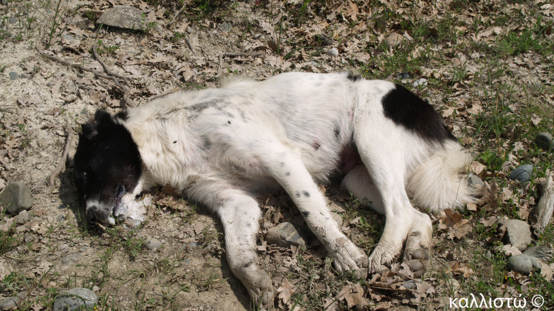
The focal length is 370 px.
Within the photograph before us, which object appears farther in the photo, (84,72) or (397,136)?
(84,72)

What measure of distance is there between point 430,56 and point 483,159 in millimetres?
2005

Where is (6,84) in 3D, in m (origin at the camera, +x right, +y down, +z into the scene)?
(-3.42, -0.89, 4.65)

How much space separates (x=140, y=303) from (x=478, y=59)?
17.7ft

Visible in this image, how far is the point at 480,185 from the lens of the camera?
12.4 ft

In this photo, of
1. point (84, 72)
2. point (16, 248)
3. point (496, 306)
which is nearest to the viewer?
point (496, 306)

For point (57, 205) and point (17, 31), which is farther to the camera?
point (17, 31)

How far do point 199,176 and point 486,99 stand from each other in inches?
149

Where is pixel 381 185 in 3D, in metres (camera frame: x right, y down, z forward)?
(1.00, 0.29, 3.53)

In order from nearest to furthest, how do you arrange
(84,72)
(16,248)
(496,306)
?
(496,306)
(16,248)
(84,72)

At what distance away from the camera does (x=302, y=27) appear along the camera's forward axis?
5.88m

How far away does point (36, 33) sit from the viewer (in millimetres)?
5234

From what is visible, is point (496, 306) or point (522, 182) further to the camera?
point (522, 182)

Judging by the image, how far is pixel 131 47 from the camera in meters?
5.41

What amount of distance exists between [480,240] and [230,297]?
2.33 metres

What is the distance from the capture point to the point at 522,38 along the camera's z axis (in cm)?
545

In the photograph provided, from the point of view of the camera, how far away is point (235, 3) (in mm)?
5948

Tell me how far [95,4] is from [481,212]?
6000 mm

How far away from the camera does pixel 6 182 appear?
396cm

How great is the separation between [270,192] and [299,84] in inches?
48.9

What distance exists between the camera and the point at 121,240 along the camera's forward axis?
3501mm

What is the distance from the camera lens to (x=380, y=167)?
3.57 metres

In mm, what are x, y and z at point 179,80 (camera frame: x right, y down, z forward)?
(-1362, -1046, 5150)
